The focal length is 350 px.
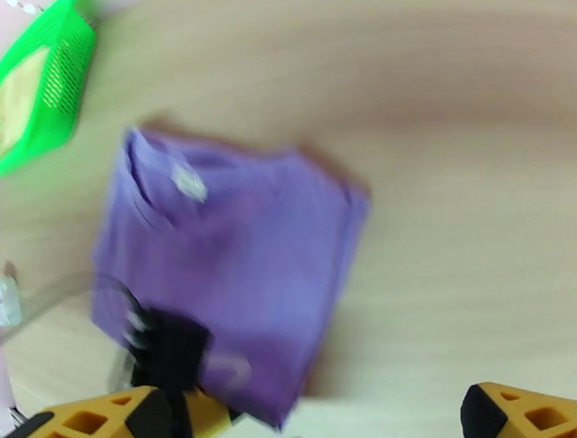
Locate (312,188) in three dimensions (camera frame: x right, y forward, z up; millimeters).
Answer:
(19, 274, 24)

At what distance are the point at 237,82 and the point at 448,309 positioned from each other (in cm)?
26.7

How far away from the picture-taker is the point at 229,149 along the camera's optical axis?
0.30 m

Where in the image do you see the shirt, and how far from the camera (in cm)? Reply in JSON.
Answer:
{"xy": [233, 260], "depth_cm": 28.8}

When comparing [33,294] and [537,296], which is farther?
[33,294]

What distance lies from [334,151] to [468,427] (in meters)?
0.22

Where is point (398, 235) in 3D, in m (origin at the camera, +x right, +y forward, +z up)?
(0.080, 0.247, -0.011)

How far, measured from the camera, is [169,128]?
334 mm

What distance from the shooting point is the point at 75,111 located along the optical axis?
0.40m

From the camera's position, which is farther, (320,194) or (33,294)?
(33,294)

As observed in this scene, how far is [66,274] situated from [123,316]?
12.7 cm

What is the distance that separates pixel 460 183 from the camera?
23.4cm

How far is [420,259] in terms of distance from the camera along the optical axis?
9.44 inches

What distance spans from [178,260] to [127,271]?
71 mm

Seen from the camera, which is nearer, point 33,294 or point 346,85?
point 346,85

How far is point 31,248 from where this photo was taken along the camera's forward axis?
16.87 inches

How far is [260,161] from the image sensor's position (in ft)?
0.95

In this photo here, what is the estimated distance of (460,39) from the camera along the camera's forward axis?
24.0 centimetres

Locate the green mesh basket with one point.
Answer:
(46, 101)
